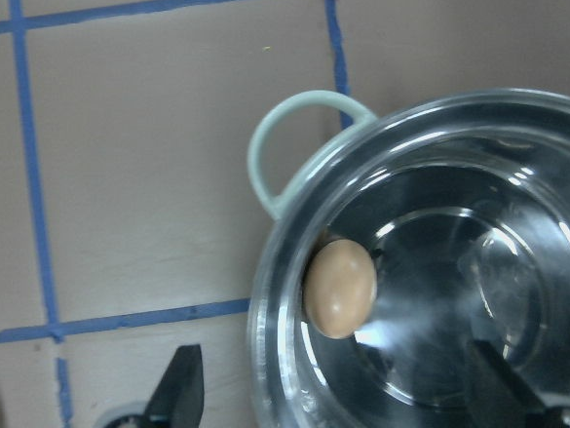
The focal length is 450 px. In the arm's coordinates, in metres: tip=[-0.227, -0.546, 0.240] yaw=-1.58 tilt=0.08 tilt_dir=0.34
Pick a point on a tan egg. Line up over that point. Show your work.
Tan egg: at (339, 282)
Spot straight below the gripper: (321, 280)
Error right in the image ≈ 0.012 m
Error up in the image ≈ -0.001 m
Image right, in the arm's axes = (cos(yaw), sin(yaw)) = (cos(-1.58), sin(-1.58)) = (-0.009, -1.000)
Image up, in the arm's axes = (-sin(yaw), cos(yaw)) = (1.000, -0.009)
Move = error right · image right + error up · image up = 0.012 · (-0.009, -1.000) + (-0.001) · (1.000, -0.009) = (-0.001, -0.012) m
Target = tip + move = (-0.227, -0.546) + (-0.001, -0.012) = (-0.228, -0.558) m
Length of the move = √((-0.001)² + (-0.012)²) = 0.012 m
Lined up already (within 0.02 m)? 0.012 < 0.02, so yes
